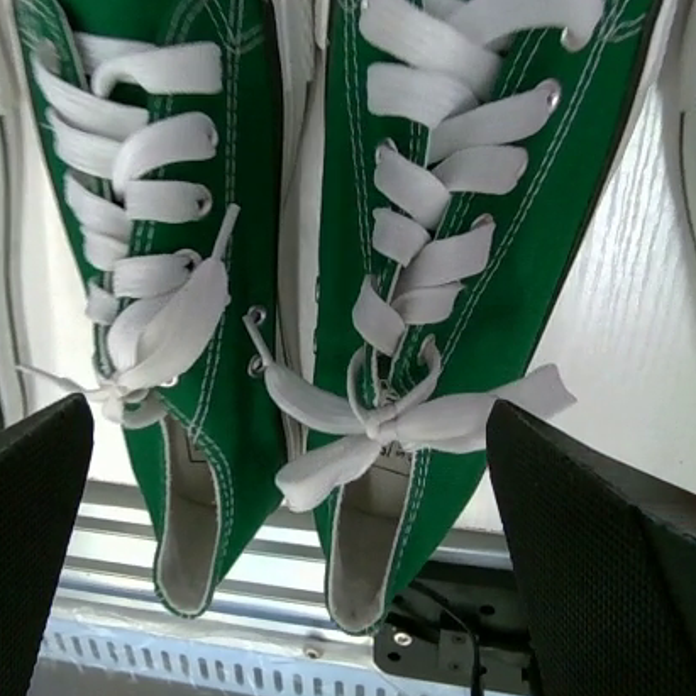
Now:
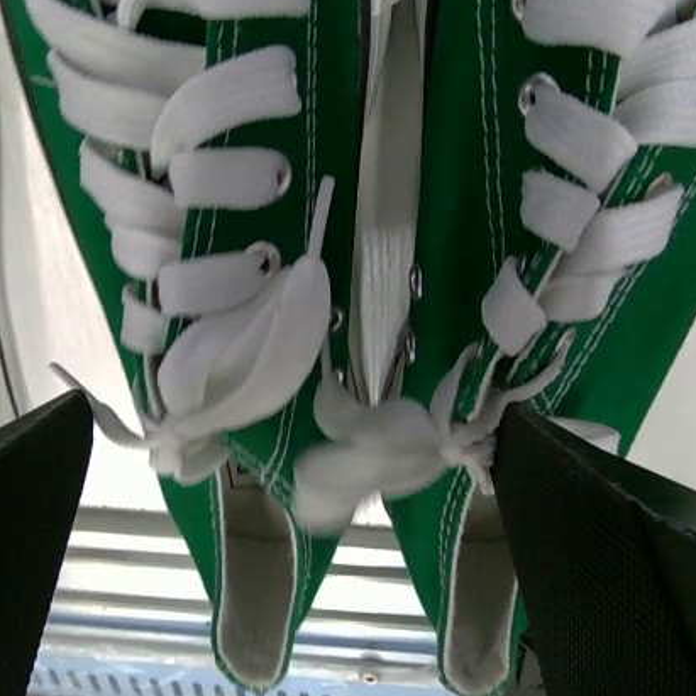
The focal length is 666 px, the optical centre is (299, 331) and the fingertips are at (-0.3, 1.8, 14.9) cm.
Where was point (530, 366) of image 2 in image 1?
[404, 364]
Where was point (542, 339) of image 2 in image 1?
[407, 341]
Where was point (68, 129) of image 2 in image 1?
[59, 162]
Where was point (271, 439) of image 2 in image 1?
[195, 398]
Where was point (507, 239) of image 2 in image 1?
[372, 261]
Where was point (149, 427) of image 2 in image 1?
[102, 380]
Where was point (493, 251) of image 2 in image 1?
[365, 270]
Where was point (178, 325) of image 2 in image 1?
[124, 304]
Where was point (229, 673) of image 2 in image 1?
[166, 601]
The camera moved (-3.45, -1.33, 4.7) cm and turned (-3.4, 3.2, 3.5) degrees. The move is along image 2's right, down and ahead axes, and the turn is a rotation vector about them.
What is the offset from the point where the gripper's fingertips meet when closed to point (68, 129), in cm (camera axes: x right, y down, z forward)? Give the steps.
In image 1: (59, 162)
Lens distortion: small
Corrected for the turn = (59, 162) rotated by (3.4, -3.2, -3.5) degrees = (0, 132)
Parallax in x = 0 - 68 = -68 px
Pixels from centre = 0 - 299 = -299 px
Depth = (focal length × move right - pixels from centre × move ahead) / parallax = (666 × (-3.45) - (-299) × 4.7) / (-68) = (-2297.7 - (-1405.3)) / (-68) = -892.4 / (-68) = 13.1 cm
Right of the camera = (x - centre x) × depth / focal length = (68 - 299) × 13.1 / 666 = -4.5 cm
Down from the camera = (y - centre y) × depth / focal length = (129 - 331) × 13.1 / 666 = -4.0 cm
Offset = (right, down, depth) - fingertips = (-4.5, -4.0, 13.1) - (-0.3, 1.8, 14.9) = (-4.2, -5.8, -1.8) cm
Between the fingers? no
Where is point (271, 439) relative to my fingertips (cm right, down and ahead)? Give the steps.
In image 1: (195, 398)
Lens distortion: small
Corrected for the turn = (195, 398) rotated by (3.4, -3.2, -3.5) degrees = (160, 366)
Parallax in x = 160 - 271 = -111 px
Pixels from centre = 160 - 299 = -139 px
Depth = (focal length × move right - pixels from centre × move ahead) / parallax = (666 × (-3.45) - (-139) × 4.7) / (-111) = (-2297.7 - (-653.3)) / (-111) = -1644.4 / (-111) = 14.8 cm
Right of the camera = (x - centre x) × depth / focal length = (271 - 299) × 14.8 / 666 = -0.6 cm
Down from the camera = (y - centre y) × depth / focal length = (439 - 331) × 14.8 / 666 = 2.4 cm
Offset = (right, down, depth) - fingertips = (-0.6, 2.4, 14.8) - (-0.3, 1.8, 14.9) = (-0.3, 0.6, -0.1) cm
Between the fingers? yes
